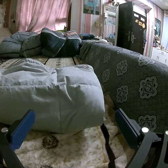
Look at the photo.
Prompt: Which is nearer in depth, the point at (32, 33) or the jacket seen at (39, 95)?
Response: The jacket seen at (39, 95).

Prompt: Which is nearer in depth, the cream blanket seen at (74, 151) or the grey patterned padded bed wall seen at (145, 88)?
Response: The cream blanket.

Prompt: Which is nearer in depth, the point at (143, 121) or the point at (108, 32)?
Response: The point at (143, 121).

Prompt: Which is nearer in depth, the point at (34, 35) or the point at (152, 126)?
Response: The point at (152, 126).

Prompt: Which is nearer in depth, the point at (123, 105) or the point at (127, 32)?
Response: The point at (123, 105).

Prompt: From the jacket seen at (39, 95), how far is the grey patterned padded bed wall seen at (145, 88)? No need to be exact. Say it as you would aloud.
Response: Twelve inches.

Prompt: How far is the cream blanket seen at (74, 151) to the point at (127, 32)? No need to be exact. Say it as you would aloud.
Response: One hundred three inches.

